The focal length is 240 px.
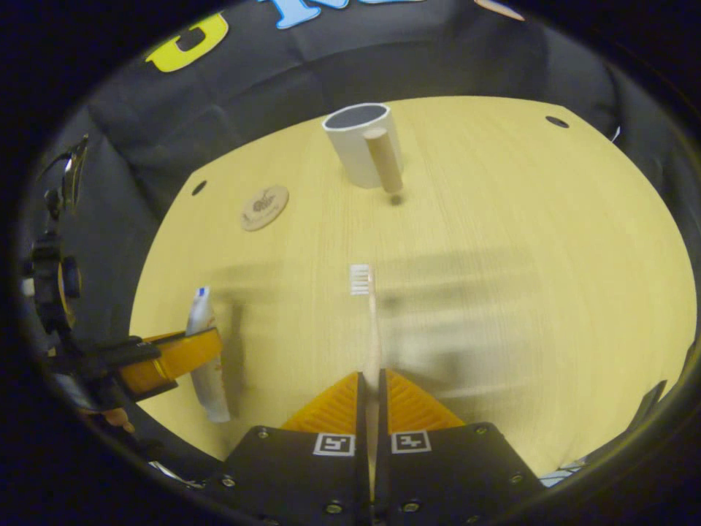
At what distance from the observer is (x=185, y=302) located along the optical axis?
0.992 ft

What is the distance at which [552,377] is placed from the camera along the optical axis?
0.386ft

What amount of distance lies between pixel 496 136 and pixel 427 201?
208 mm

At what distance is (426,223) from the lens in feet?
0.762

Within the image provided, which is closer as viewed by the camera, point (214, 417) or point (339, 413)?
point (339, 413)

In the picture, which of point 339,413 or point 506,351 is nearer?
point 339,413

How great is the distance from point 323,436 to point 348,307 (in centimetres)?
15.3

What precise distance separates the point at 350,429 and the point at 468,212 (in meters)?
0.239

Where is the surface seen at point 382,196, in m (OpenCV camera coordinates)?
(0.038, -0.090, 0.270)

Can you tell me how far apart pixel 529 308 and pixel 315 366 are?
0.662 ft

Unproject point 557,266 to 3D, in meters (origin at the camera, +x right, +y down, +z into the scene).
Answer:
(0.198, 0.002, 0.161)

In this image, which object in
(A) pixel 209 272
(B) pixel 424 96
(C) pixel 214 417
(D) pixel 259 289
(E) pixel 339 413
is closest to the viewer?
(E) pixel 339 413

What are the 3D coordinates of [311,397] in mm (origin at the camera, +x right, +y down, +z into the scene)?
(-39, 140, 183)

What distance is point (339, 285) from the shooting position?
0.230 m

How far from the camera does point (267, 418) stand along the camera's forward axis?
182 mm

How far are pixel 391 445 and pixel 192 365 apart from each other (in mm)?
163

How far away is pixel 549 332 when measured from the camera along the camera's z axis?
138mm

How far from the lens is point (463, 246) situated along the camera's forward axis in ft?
0.676

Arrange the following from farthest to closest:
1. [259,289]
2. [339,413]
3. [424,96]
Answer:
[424,96], [259,289], [339,413]

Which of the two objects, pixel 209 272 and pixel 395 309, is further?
pixel 209 272

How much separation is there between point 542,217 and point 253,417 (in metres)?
0.403

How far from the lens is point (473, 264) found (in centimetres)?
19.5

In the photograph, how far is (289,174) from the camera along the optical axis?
363 mm
